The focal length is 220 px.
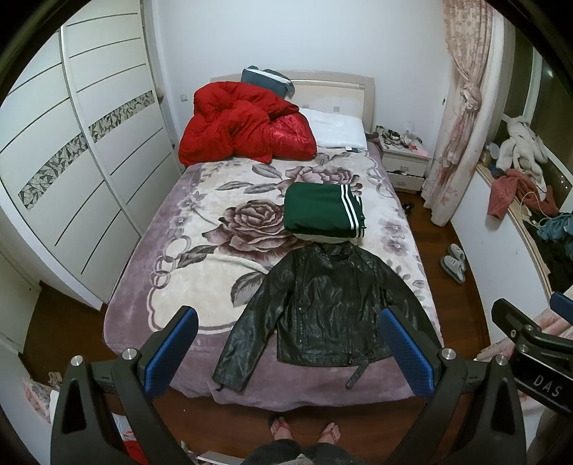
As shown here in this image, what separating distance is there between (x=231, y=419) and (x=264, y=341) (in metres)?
0.725

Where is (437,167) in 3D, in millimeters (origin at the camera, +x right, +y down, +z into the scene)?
(1552, -808, 1837)

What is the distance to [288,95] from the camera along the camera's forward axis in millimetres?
1801

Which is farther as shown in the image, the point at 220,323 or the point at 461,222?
the point at 461,222

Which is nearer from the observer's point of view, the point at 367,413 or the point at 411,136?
the point at 367,413

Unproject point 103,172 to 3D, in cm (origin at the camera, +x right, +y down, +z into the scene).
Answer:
(-142.3, -55.6, 120.1)

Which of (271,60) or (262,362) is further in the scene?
(271,60)

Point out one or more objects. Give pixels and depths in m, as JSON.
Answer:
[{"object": "bed", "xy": [201, 272], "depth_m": 0.877}, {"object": "black leather jacket", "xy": [324, 308], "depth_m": 0.696}, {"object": "red quilt", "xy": [244, 125], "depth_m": 1.419}]

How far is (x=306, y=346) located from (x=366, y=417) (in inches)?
32.47

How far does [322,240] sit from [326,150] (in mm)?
1018

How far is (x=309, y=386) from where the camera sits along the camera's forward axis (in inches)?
23.60

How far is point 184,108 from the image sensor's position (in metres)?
1.960

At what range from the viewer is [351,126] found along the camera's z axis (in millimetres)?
1708

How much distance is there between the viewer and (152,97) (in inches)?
60.36

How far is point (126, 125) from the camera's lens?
132.4 cm

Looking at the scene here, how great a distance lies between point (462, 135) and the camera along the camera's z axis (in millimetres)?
1301

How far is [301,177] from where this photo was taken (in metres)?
1.343

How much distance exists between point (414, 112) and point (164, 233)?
246.8 centimetres
